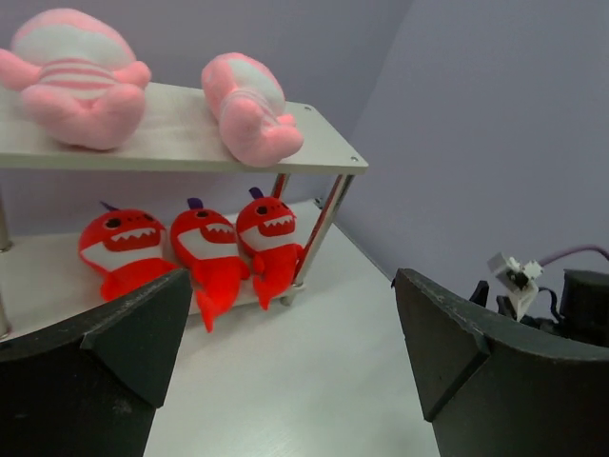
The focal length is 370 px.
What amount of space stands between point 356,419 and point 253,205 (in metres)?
0.42

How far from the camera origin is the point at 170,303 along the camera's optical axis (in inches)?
5.01

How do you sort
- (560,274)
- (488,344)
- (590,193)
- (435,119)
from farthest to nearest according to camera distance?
(435,119) → (560,274) → (590,193) → (488,344)

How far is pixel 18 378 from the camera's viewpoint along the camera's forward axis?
61mm

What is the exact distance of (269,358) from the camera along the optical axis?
2.158 ft

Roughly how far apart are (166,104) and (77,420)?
482mm

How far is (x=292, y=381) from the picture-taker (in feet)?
2.10

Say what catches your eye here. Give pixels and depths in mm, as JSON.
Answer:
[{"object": "shelf", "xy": [324, 153], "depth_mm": 544}]

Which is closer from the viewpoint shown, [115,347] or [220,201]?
[115,347]

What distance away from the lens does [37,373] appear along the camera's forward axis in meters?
0.07

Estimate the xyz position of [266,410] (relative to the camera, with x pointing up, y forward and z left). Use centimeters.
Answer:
(-27.9, 58.5, 6.4)

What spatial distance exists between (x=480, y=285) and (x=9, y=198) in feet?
2.30

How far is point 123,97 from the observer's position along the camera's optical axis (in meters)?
0.33

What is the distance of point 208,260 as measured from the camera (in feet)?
1.98

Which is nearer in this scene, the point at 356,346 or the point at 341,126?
the point at 356,346

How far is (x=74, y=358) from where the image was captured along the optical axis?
2.96 inches

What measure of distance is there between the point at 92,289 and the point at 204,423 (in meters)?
0.26

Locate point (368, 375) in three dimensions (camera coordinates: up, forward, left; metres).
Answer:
(-0.268, 0.702, -0.116)
